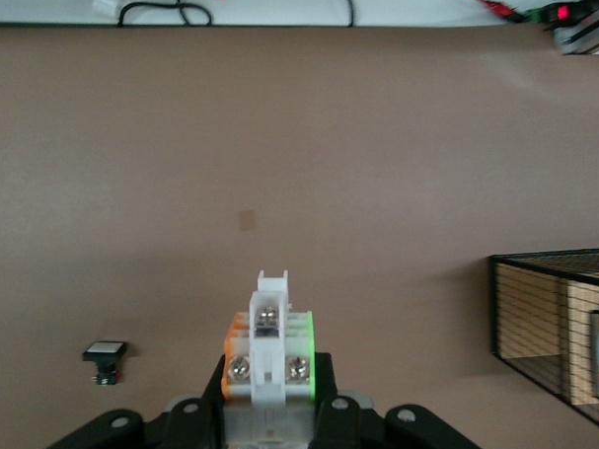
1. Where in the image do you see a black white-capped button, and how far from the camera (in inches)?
(106, 353), 21.2 inches
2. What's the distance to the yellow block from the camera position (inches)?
can't see any yellow block
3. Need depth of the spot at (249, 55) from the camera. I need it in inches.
22.1 inches
